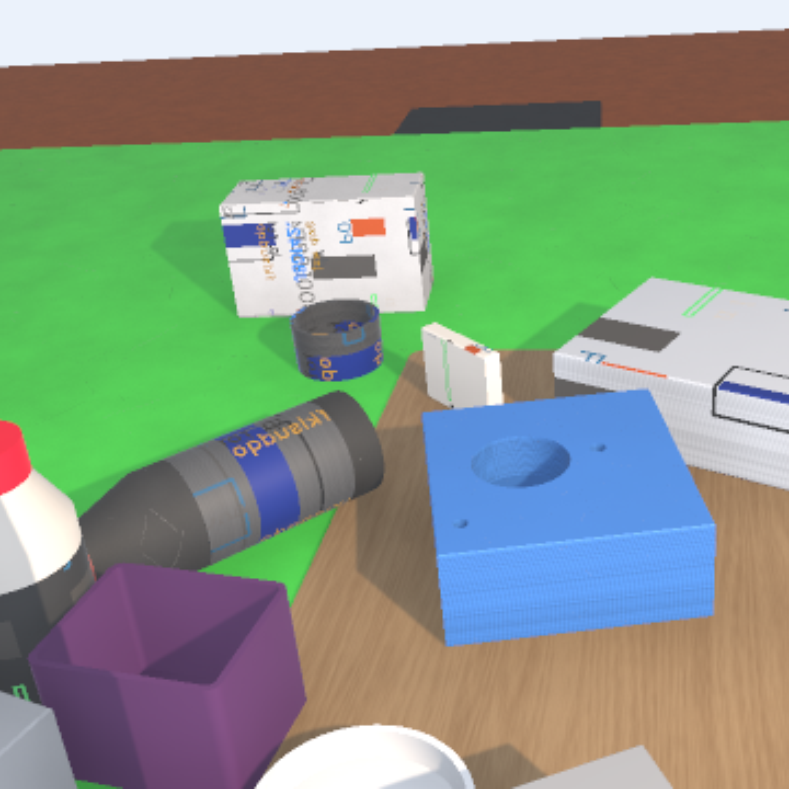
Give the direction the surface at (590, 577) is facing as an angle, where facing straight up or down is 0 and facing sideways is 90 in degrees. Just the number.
90
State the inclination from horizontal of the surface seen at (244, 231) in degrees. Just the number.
90
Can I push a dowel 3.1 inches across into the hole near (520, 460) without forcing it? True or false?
false
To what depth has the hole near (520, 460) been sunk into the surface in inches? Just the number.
0.7
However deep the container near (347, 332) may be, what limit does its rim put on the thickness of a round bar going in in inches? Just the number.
1.7
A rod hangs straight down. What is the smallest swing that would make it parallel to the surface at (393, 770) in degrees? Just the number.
89
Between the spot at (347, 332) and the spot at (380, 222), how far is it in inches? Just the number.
3.6
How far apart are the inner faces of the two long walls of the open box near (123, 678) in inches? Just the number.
1.9
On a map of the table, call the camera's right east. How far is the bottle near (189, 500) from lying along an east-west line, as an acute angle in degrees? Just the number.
35
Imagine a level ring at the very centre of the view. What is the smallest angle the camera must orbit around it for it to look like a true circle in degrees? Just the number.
63
